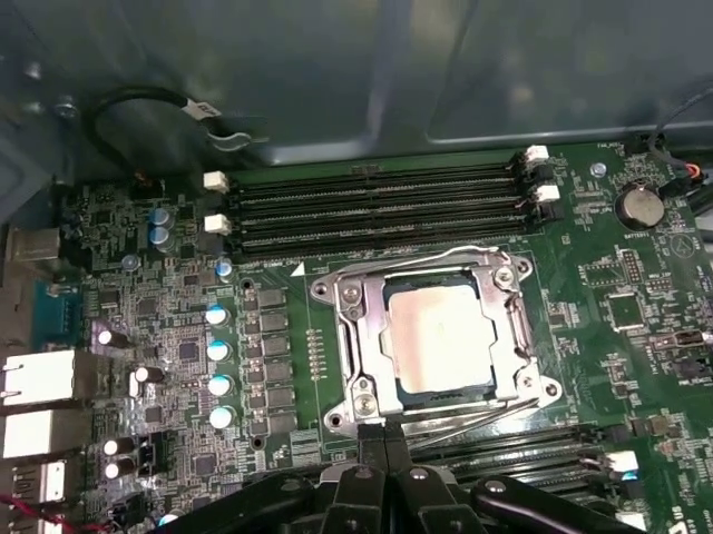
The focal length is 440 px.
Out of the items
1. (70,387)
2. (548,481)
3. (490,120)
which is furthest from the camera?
(490,120)

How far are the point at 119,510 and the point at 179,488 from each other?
2.3cm

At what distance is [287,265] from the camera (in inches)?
7.81

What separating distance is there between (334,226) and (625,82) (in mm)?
139

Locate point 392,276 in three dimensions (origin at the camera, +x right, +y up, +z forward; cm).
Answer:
(1.7, -0.2, 19.5)

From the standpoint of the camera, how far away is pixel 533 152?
20.3 centimetres

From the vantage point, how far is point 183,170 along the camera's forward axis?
0.673ft

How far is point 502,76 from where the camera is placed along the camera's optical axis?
0.17 m

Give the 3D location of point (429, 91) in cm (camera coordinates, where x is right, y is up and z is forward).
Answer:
(3.0, 7.2, 17.6)

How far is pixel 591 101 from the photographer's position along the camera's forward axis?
0.20 m

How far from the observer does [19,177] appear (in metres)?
0.14

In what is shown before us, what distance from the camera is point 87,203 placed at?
20.0 cm

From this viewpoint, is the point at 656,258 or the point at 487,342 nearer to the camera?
the point at 487,342

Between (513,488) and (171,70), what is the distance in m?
0.16

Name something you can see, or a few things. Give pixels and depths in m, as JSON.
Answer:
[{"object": "green motherboard", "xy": [168, 290], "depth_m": 0.192}]

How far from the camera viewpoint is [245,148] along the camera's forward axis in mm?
199

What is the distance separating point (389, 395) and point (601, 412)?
94 millimetres

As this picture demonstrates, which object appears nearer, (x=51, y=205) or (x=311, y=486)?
(x=311, y=486)
